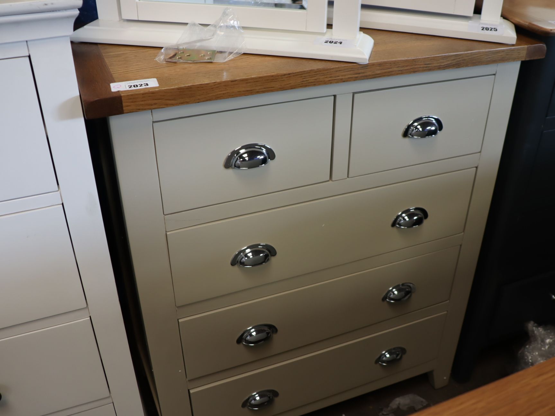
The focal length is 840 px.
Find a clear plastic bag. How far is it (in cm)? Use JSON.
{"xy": [207, 42], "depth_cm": 152.3}
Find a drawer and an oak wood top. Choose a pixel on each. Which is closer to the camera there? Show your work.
Drawer: pixel (315, 235), depth ≈ 167.2 cm
Oak wood top: pixel (269, 70), depth ≈ 145.0 cm
Comparison: 145.0 < 167.2
Answer: oak wood top
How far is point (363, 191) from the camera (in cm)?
166.7
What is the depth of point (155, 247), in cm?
152.9
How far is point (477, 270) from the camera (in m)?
1.978
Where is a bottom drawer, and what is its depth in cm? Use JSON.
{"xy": [313, 375], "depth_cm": 190.1}
